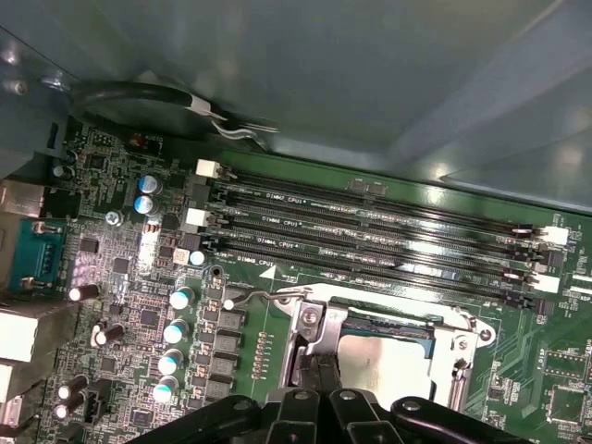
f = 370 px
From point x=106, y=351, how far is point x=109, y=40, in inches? Roughly 5.4 inches
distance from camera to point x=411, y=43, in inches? Roughly 2.7 inches
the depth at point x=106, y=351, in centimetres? Roughly 16.7 centimetres
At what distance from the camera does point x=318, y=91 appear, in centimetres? Roughly 9.8 centimetres
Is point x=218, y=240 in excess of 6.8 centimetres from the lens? Yes
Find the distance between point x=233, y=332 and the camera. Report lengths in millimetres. Roughly 165 millimetres
